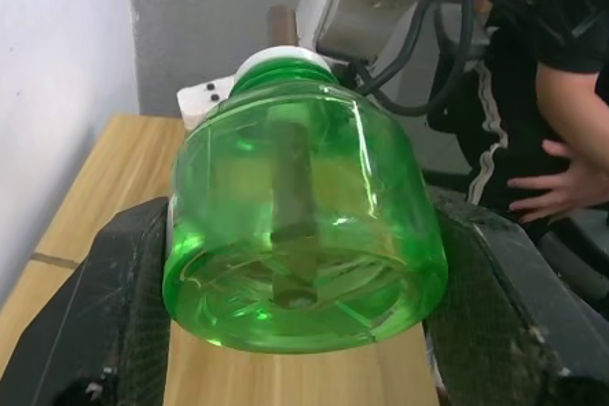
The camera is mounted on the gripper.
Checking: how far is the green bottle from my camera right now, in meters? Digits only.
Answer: 0.069
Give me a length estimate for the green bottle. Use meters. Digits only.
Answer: 0.055
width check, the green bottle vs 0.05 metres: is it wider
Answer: No
